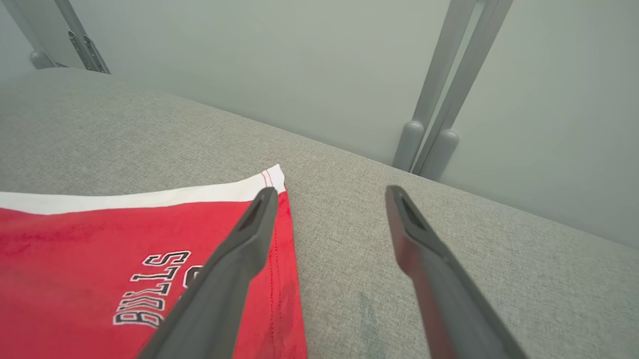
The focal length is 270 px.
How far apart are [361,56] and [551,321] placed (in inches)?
18.19

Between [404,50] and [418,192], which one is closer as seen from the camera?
[418,192]

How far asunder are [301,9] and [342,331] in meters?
0.515

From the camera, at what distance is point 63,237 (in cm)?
18.5

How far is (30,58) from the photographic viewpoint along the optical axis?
2.305 feet

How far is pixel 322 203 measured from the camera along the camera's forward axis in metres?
0.247

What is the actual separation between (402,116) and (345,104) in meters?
0.122

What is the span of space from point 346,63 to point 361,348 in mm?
482

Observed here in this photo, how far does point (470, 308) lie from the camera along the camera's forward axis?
62 millimetres

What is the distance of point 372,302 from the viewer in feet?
0.617

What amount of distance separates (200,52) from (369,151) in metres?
0.477

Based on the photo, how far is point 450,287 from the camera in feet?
0.223

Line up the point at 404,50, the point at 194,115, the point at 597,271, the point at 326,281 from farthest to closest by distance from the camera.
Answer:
the point at 404,50 > the point at 194,115 > the point at 597,271 > the point at 326,281

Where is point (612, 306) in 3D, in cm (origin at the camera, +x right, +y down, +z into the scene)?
(22.5, 9.8, 19.7)

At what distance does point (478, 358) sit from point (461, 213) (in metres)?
0.224

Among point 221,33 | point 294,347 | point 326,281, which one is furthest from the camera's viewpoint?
point 221,33

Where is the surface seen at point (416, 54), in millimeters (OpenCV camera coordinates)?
(167, -215, 457)

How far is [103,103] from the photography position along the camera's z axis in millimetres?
341

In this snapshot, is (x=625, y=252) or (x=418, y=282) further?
(x=625, y=252)

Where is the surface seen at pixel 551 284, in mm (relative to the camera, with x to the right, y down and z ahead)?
(181, 82, 207)

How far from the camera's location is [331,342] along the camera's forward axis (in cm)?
17.0

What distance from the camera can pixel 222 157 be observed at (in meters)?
0.282

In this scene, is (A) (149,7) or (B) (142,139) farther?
(A) (149,7)
